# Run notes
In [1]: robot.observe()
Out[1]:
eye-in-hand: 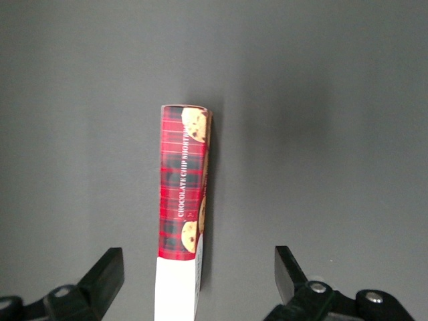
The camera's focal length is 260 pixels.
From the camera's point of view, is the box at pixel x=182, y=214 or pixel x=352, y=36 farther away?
pixel x=352, y=36
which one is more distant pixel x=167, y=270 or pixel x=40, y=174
pixel x=40, y=174
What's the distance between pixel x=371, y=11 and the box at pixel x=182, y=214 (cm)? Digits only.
31
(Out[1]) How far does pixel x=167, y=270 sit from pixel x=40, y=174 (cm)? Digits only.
21
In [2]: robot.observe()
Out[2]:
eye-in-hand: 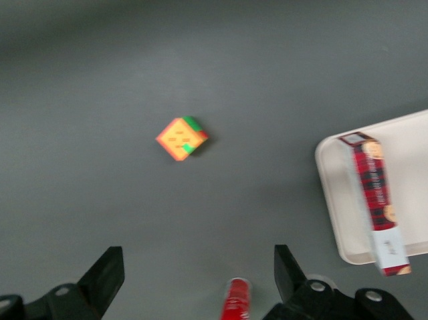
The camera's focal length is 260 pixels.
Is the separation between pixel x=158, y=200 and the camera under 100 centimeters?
Yep.
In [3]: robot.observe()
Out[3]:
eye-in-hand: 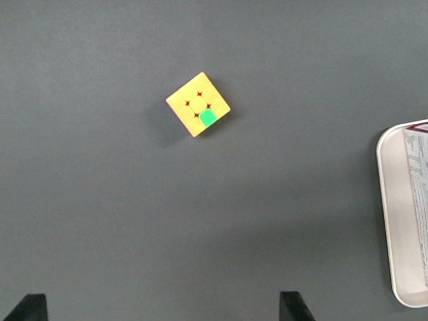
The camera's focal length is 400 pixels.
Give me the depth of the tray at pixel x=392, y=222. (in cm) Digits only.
57
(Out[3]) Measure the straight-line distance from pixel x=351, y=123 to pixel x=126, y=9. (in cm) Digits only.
33
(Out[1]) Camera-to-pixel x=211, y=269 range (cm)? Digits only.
34
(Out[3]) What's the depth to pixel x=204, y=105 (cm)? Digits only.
48
